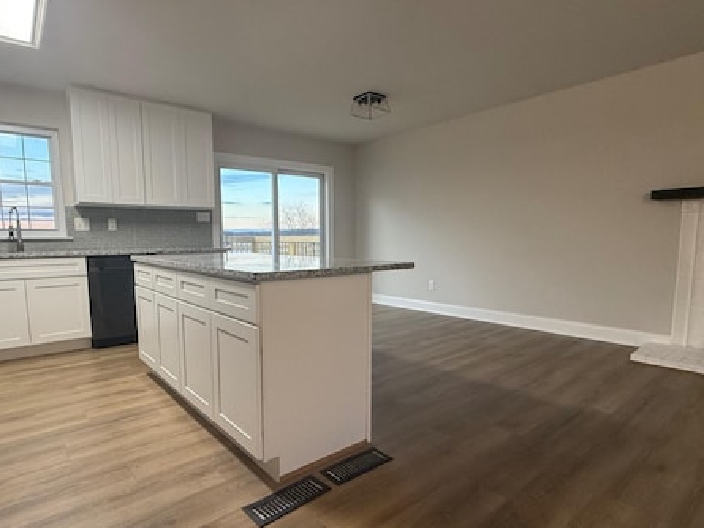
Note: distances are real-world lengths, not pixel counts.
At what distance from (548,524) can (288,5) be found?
302 cm

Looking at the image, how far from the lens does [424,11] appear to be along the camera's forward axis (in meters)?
2.69

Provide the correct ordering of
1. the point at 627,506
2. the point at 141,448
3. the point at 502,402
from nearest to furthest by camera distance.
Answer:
1. the point at 627,506
2. the point at 141,448
3. the point at 502,402

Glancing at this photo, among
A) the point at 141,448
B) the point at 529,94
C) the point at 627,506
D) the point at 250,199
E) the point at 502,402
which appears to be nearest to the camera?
the point at 627,506

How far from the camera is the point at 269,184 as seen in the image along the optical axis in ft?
18.4

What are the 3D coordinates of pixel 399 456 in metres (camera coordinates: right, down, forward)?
(0.22, 0.95, 1.92)

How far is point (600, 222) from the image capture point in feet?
13.5

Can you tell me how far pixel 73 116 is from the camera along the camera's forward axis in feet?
11.8

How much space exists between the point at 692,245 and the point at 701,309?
1.79 feet

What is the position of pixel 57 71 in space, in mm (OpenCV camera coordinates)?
(-2542, -1643, 3302)

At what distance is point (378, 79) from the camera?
150 inches

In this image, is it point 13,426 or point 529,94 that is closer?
point 13,426

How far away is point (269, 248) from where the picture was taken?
569 cm

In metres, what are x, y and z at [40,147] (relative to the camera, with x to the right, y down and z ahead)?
(-3.11, -1.15, 3.77)

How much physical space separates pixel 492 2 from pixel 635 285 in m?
2.86

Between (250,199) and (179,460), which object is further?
(250,199)

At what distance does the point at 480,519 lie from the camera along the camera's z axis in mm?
1509

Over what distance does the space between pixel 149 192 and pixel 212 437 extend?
2.99m

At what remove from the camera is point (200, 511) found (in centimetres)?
148

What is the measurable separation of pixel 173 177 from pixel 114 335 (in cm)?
177

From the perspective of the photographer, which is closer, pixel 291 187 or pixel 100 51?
pixel 100 51

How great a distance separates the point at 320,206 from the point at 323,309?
4.69 meters

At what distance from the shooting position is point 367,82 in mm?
3879
